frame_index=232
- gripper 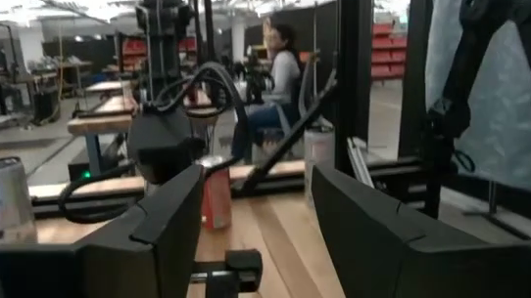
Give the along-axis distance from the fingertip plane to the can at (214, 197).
Approx. 14.7 in
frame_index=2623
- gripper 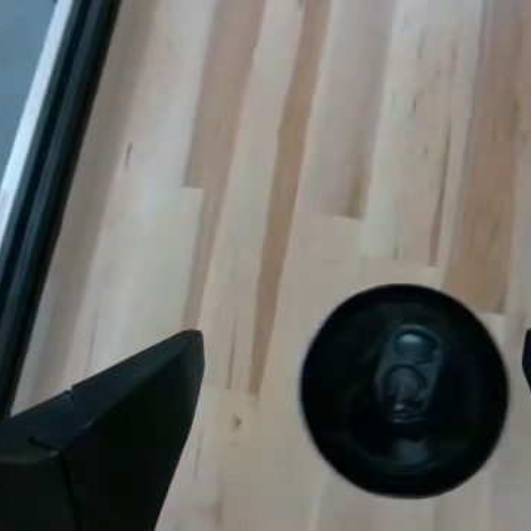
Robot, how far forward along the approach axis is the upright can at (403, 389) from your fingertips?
Approx. 0.2 in
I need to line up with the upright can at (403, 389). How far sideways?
Right 0.4 in
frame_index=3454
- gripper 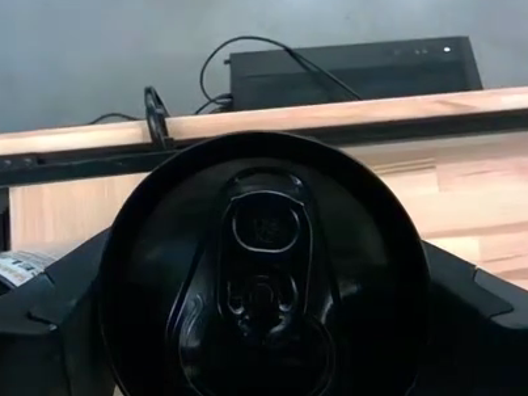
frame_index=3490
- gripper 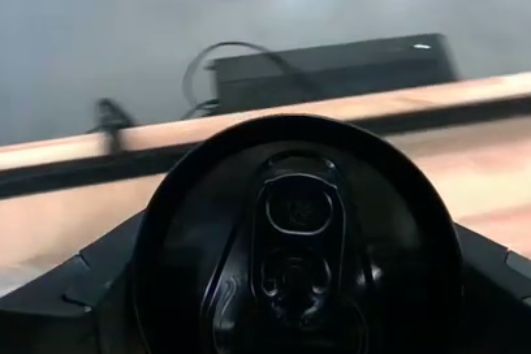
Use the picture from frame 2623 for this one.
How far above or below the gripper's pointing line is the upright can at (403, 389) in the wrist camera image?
Down 0.5 in
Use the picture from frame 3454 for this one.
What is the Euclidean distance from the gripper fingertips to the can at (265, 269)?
Approx. 1.5 in
